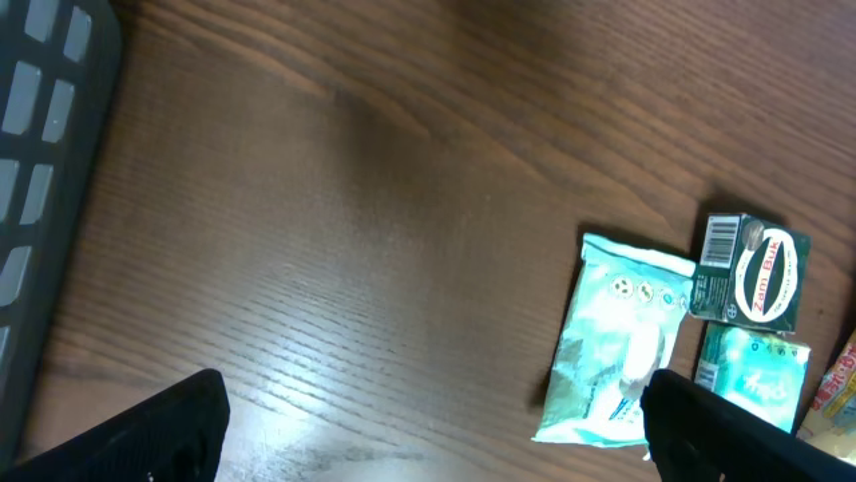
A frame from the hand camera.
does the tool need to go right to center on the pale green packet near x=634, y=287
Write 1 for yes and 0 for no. 1
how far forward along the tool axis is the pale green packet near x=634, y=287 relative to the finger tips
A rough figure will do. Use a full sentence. Along the gripper's pointing direction, the pale green packet near x=634, y=287 lies ahead of the fingertips by 14 centimetres.
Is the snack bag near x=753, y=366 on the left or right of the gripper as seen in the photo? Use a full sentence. Measured against the claw, the snack bag near x=753, y=366 lies right.
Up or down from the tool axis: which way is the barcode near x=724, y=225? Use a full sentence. For pointing at the barcode near x=724, y=225, the required vertical shift in the gripper's own frame is down.
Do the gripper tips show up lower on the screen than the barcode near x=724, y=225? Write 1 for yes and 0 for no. 1.
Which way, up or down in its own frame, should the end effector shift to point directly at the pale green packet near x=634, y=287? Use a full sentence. For pointing at the pale green packet near x=634, y=287, the required vertical shift in the gripper's frame is down.
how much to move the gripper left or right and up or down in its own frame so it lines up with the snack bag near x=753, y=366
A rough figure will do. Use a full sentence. To center the snack bag near x=753, y=366 on the tool axis, the gripper moves 19 centimetres to the right and 11 centimetres down.
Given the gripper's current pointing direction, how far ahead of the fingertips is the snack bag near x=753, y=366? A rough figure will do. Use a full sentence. Projected onto the approach axis, the distance from the fingertips to the snack bag near x=753, y=366 comes to 13 centimetres.
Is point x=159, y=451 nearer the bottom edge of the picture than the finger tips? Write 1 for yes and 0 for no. 1.
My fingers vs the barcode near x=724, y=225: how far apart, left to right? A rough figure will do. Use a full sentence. The side offset from the fingertips to the barcode near x=724, y=225 works out to 18 centimetres to the right.
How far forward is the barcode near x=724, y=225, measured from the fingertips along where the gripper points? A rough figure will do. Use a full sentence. Along where the gripper points, the separation between its tips and the barcode near x=724, y=225 is 17 centimetres.
